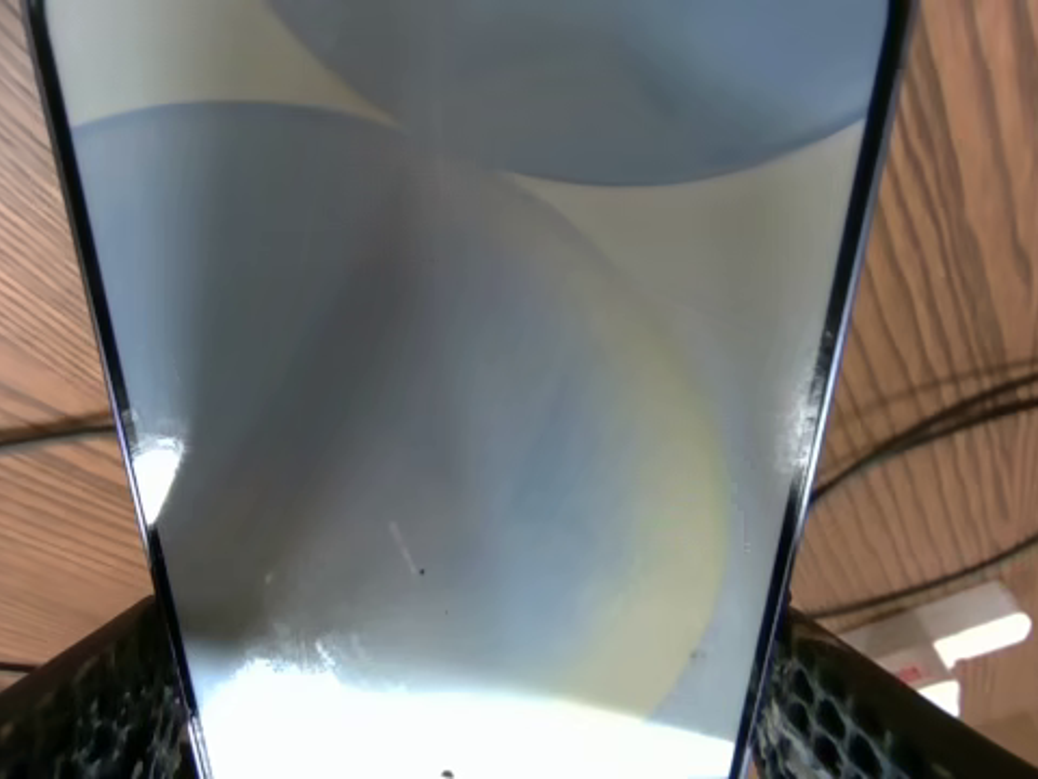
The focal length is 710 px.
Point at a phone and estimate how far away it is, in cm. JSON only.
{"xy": [468, 223], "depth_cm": 6.5}
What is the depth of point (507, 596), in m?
0.081
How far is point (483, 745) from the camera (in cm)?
9.1
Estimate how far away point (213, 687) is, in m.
0.087
